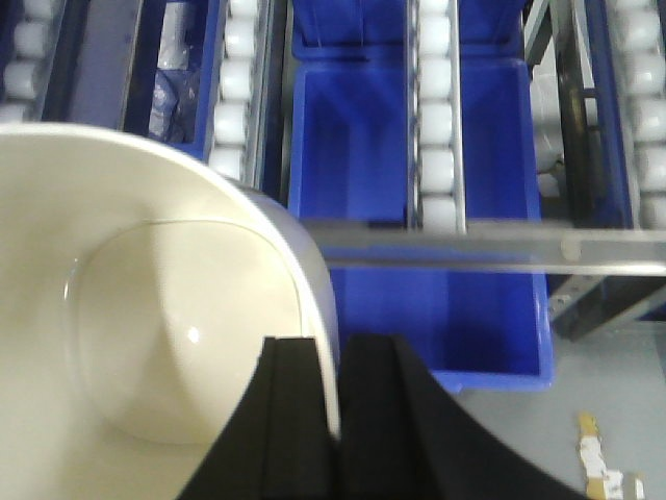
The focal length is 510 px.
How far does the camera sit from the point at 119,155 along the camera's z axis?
0.134m

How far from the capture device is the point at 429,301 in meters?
0.794

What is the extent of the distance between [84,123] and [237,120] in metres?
0.107

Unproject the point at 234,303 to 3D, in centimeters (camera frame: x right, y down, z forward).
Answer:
(-3.3, 2.4, 17.3)

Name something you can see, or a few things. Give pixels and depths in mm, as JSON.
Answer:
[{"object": "grey floor", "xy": [624, 384], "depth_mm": 981}]

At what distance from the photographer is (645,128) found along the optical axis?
0.350 metres

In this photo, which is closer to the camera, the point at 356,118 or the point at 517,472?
the point at 517,472

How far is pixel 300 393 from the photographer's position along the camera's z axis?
9.1 centimetres

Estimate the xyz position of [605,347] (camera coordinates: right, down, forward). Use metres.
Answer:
(0.531, 0.227, 1.014)

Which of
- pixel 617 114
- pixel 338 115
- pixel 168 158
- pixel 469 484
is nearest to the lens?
pixel 469 484

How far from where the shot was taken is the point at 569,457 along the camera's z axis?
36.93 inches

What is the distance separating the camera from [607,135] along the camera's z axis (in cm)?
38.3

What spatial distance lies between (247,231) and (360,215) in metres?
0.706

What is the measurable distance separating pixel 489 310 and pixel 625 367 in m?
0.419

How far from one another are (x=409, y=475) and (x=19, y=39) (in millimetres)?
424

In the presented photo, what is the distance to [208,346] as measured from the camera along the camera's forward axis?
17.4 centimetres

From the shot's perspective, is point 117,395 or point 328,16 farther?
point 328,16

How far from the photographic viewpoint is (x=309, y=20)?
740 mm
